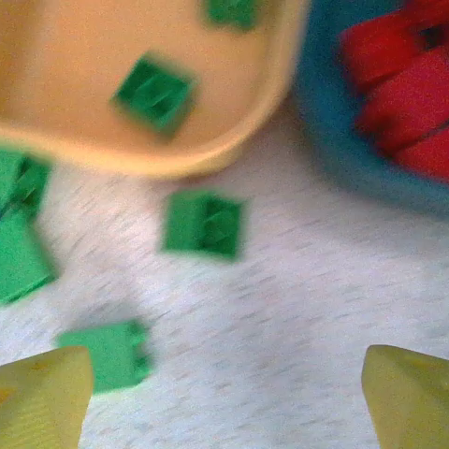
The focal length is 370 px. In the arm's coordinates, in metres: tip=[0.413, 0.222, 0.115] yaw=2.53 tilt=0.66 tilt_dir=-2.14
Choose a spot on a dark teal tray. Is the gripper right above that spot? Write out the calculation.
Dark teal tray: pixel (332, 141)
Going straight down, the gripper lands at: (231, 333)
Gap right in the picture: about 0.040 m
Gap up in the picture: about 0.074 m
Picture right, in the arm's axes = (cos(yaw), sin(yaw)) = (cos(2.53), sin(2.53)) = (-0.819, 0.574)
Picture up, in the arm's axes = (-sin(yaw), cos(yaw)) = (-0.574, -0.819)
Move = gap right * picture right + gap up * picture up = 0.040 * (-0.819, 0.574) + 0.074 * (-0.574, -0.819) = (-0.075, -0.038) m
Goal = tip + move = (0.413, 0.222) + (-0.075, -0.038) = (0.338, 0.184) m
Length of the move = sqrt((-0.075)^2 + (-0.038)^2) = 0.084 m
Lined up (within 0.02 m)? 0.084 >= 0.02, so no
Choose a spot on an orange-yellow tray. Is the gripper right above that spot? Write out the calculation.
Orange-yellow tray: pixel (60, 65)
Going straight down, the gripper lands at: (231, 333)
Gap right in the picture: about -0.099 m
Gap up in the picture: about 0.153 m
Picture right, in the arm's axes = (cos(yaw), sin(yaw)) = (cos(2.53), sin(2.53)) = (-0.819, 0.574)
Picture up, in the arm's axes = (-sin(yaw), cos(yaw)) = (-0.574, -0.819)
Move = gap right * picture right + gap up * picture up = -0.099 * (-0.819, 0.574) + 0.153 * (-0.574, -0.819) = (-0.007, -0.182) m
Goal = tip + move = (0.413, 0.222) + (-0.007, -0.182) = (0.406, 0.040) m
Length of the move = sqrt((-0.007)^2 + (-0.182)^2) = 0.182 m
Lined up (within 0.02 m)? 0.182 >= 0.02, so no
